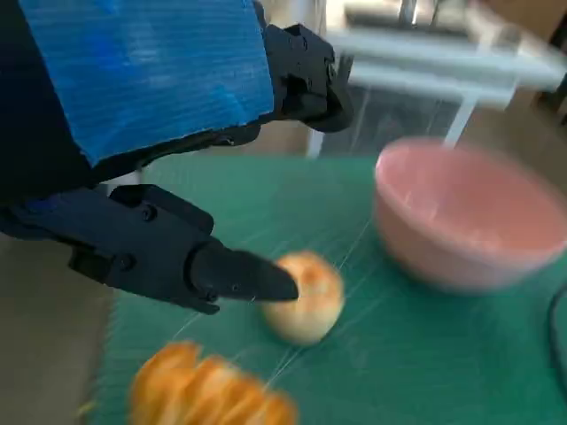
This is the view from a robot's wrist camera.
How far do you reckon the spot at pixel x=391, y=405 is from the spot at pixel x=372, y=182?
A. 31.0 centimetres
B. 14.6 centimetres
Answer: A
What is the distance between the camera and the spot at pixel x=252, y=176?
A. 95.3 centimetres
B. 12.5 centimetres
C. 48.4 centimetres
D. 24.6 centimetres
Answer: C
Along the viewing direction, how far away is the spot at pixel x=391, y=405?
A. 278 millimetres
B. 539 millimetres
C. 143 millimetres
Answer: A
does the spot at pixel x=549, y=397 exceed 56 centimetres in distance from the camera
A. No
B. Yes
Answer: A
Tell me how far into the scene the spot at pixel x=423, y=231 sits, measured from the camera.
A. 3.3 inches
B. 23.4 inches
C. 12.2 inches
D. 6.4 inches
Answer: C
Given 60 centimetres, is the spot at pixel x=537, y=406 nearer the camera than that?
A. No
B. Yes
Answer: B
